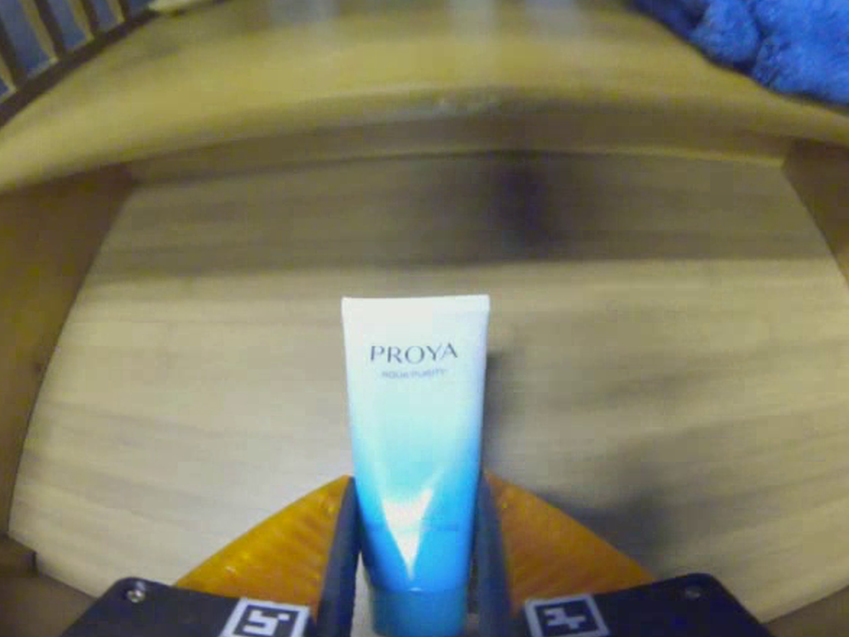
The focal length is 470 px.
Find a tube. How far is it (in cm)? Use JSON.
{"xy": [412, 336], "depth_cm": 12.1}
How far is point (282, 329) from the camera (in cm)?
22.9
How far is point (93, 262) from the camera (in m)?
0.269
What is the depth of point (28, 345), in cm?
20.7
